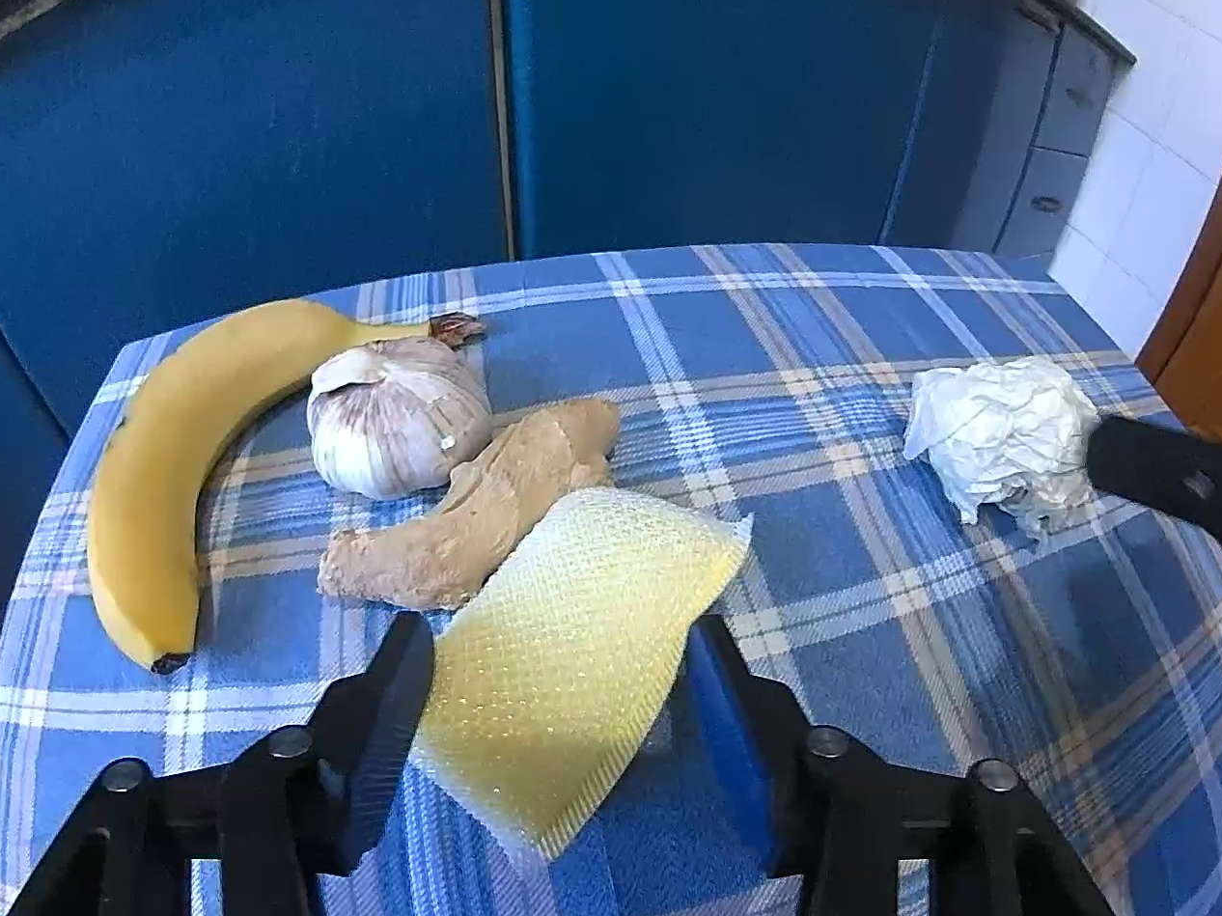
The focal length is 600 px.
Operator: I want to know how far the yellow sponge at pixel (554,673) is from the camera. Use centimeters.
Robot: Around 11.6 cm.
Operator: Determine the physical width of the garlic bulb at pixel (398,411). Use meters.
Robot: Around 0.051 m.
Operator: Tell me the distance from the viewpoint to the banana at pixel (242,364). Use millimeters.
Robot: Around 178 mm.
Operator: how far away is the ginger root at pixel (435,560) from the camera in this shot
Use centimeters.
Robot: Around 14.0 cm.
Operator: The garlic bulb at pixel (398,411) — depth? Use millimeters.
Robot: Around 154 mm.
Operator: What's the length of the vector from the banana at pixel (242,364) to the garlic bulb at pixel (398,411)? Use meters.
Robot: Around 0.072 m.
